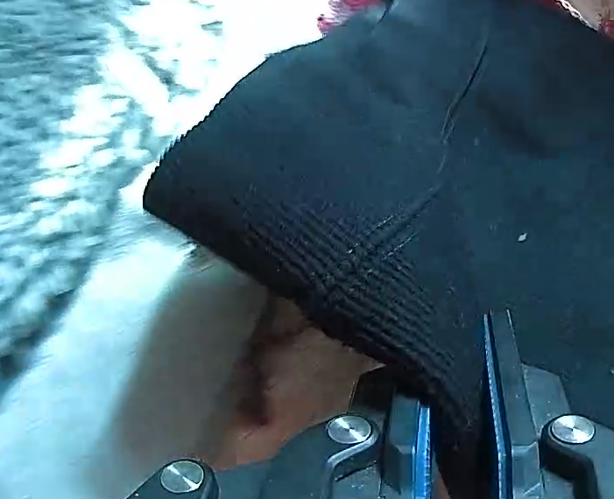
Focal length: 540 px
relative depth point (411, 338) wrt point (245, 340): -8.8 centimeters
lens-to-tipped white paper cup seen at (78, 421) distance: can't see any tipped white paper cup
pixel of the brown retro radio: can't see any brown retro radio
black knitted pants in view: yep
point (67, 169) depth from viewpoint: 17.1 centimeters
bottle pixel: no bottle in this image
